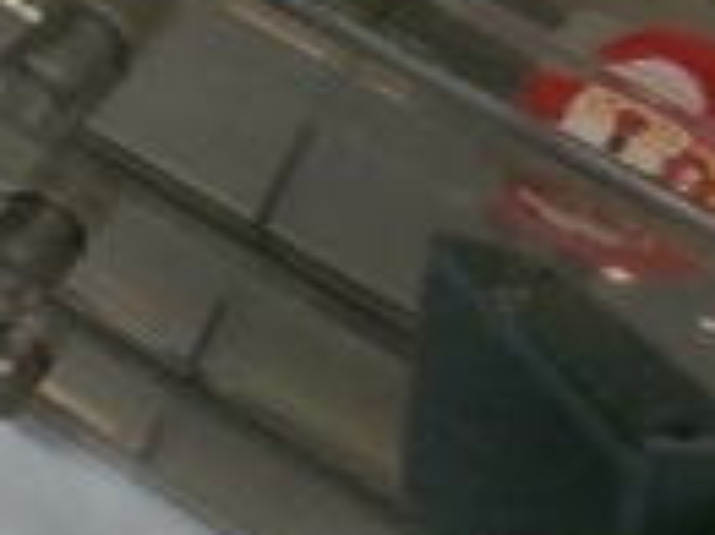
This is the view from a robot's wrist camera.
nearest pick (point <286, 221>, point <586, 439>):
point <586, 439>
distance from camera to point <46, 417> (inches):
7.1
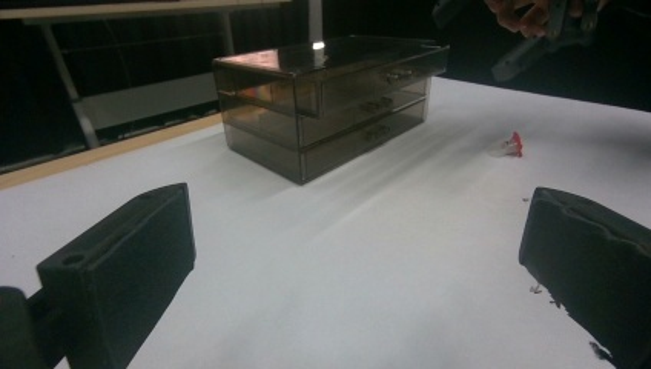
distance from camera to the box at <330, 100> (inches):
12.4
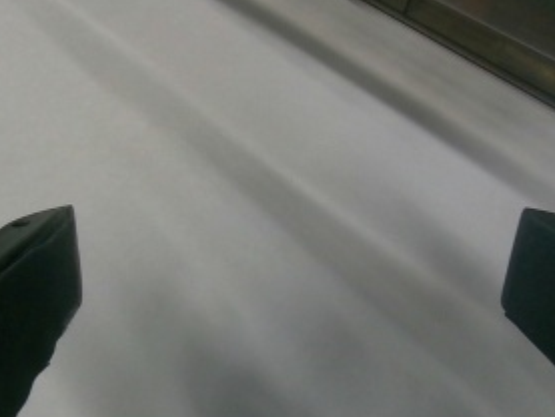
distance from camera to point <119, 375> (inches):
4.9
